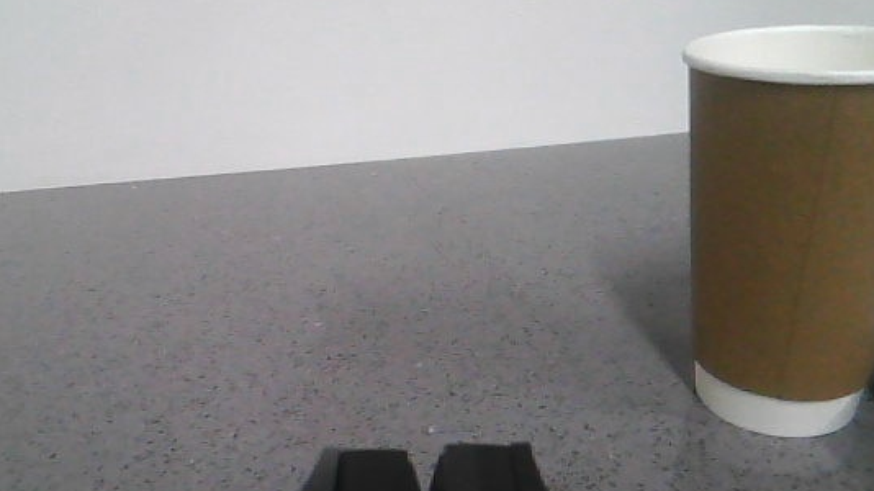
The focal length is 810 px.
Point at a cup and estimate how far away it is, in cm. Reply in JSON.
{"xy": [824, 126], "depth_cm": 23.9}
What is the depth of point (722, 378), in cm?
30.6
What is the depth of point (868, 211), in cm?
25.1
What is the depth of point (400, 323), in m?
0.397
